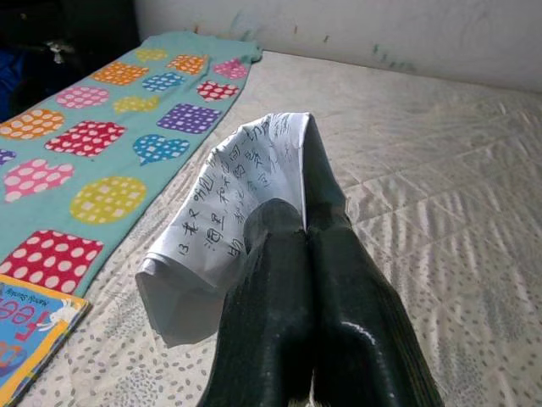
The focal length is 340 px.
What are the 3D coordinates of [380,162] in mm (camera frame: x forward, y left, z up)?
(798, -258, 90)

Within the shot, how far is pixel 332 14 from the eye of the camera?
1.222 metres

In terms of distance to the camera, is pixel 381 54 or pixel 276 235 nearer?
pixel 276 235

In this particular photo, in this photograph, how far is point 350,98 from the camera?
1.045m

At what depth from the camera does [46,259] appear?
0.544 metres

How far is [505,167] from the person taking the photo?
0.818 meters

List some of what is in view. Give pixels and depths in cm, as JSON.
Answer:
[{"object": "crumpled white paper", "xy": [229, 204], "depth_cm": 10.6}]

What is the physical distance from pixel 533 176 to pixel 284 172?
920 mm

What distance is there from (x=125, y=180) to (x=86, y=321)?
0.307 metres

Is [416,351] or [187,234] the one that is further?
[187,234]

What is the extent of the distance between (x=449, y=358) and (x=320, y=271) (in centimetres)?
49.0

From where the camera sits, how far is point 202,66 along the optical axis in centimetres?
113.3

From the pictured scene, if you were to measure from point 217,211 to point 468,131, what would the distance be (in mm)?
1026

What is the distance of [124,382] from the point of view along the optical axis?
41.6cm

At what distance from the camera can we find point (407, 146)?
0.861 meters

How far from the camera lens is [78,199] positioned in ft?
2.127

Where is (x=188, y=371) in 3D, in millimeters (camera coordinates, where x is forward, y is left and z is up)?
(429, 100, -211)

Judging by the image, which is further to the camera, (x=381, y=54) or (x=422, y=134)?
(x=381, y=54)
